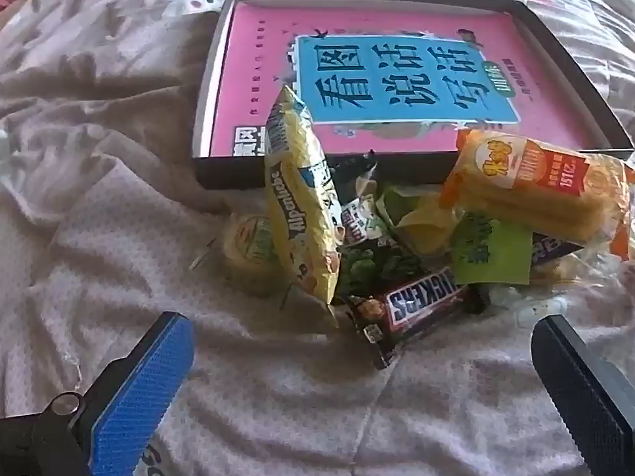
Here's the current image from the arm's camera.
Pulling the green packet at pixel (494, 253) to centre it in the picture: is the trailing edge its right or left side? Right.
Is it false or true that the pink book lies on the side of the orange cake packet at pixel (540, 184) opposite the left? False.
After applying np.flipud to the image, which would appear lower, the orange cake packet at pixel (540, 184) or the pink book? The pink book.
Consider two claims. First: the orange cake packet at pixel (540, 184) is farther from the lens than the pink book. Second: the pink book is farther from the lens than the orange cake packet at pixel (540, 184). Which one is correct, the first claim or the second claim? The second claim.
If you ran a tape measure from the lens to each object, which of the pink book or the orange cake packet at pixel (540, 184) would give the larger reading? The pink book.
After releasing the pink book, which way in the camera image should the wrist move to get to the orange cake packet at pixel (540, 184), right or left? Right.
